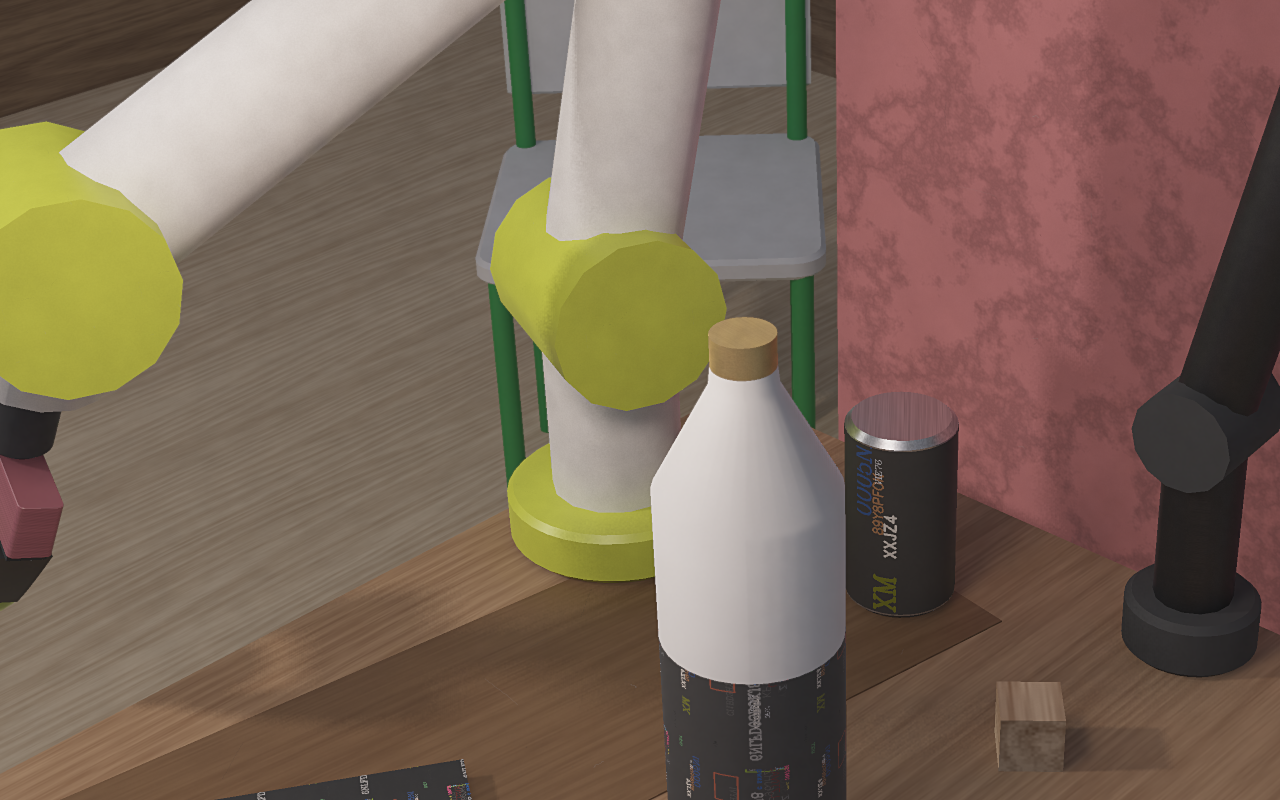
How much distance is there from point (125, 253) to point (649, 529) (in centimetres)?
38.7

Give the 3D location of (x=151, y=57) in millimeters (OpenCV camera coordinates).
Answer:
(-1083, -759, 4664)

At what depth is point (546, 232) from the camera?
1.25 m

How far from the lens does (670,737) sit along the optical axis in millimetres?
999

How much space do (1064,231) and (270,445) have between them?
1.98 m

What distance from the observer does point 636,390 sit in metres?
1.25

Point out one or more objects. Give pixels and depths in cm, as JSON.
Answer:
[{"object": "can", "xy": [900, 503], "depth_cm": 121.1}, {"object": "bottle", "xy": [750, 588], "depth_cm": 92.6}]

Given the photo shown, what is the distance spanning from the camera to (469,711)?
119.6 centimetres

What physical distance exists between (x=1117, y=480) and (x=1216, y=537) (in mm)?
285

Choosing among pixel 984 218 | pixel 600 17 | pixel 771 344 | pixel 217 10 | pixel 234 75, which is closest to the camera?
pixel 771 344

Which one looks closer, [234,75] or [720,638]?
[720,638]

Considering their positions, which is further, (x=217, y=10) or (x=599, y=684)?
(x=217, y=10)

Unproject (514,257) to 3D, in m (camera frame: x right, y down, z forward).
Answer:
(-0.076, -0.086, 1.271)

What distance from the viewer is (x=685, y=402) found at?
3.23 m

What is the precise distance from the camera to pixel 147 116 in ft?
3.52

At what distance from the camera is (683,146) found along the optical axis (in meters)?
1.21

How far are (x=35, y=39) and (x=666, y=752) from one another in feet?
12.46

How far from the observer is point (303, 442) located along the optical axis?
318.1 cm
